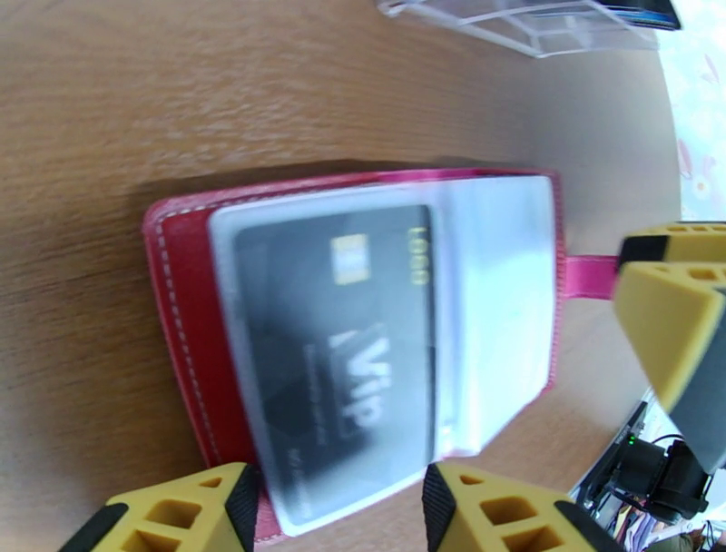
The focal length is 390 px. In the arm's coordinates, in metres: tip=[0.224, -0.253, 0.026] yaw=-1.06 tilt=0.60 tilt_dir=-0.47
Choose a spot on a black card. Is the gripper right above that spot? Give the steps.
Black card: pixel (346, 345)
Going straight down, the gripper lands at: (348, 466)
Error right in the picture ~ -0.002 m
Error up in the picture ~ 0.035 m
Picture right, in the arm's axes = (cos(yaw), sin(yaw)) = (cos(-1.06), sin(-1.06)) = (0.489, -0.872)
Picture up, in the arm's axes = (-sin(yaw), cos(yaw)) = (0.872, 0.489)
Move = error right * picture right + error up * picture up = -0.002 * (0.489, -0.872) + 0.035 * (0.872, 0.489) = (0.030, 0.019) m
New position = tip + move = (0.224, -0.253) + (0.030, 0.019) = (0.254, -0.234) m
Distance to move = sqrt(0.030**2 + 0.019**2) = 0.036 m
Lined up (within 0.02 m)? 0.036 >= 0.02, so no
